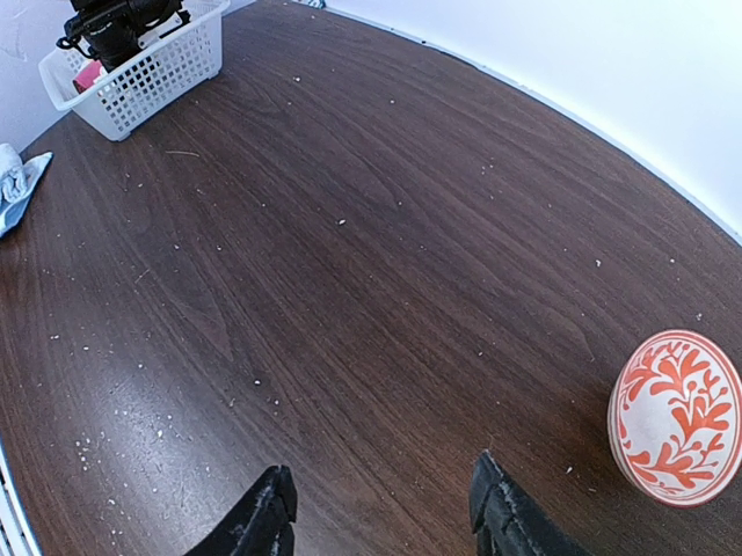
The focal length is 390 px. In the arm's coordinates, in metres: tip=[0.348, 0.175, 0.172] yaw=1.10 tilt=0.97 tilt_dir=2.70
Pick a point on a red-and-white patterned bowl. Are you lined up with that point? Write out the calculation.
Red-and-white patterned bowl: at (676, 399)
Going straight down, the gripper lands at: (394, 491)
Offset right in the picture ≈ 0.209 m
Offset up in the picture ≈ 0.035 m
Picture right, in the arm's axes = (cos(yaw), sin(yaw)) = (cos(1.10), sin(1.10)) = (0.454, 0.891)
Picture up, in the arm's axes = (-sin(yaw), cos(yaw)) = (-0.891, 0.454)
Move = offset right · picture right + offset up · picture up = 0.209 · (0.454, 0.891) + 0.035 · (-0.891, 0.454) = (0.064, 0.202) m
Goal = tip + move = (0.348, 0.175) + (0.064, 0.202) = (0.412, 0.377) m
Length of the move = √(0.064² + 0.202²) = 0.212 m
Lined up (within 0.02 m)? 0.212 ≥ 0.02, so no
